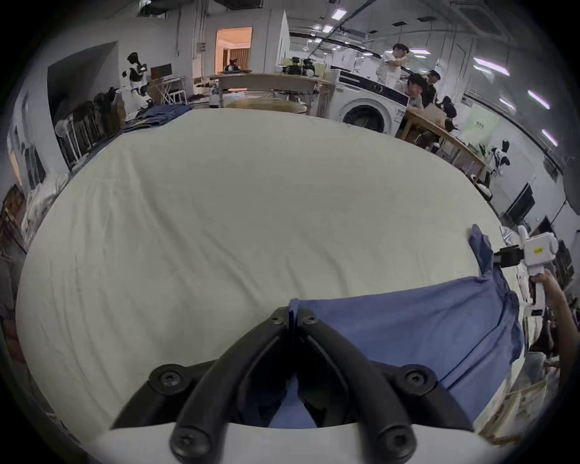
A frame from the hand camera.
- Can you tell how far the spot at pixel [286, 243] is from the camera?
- about 208 millimetres
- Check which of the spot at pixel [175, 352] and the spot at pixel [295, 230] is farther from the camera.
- the spot at pixel [295, 230]
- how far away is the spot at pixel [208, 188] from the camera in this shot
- about 250 millimetres
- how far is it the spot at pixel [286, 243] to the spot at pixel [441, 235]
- about 331 millimetres
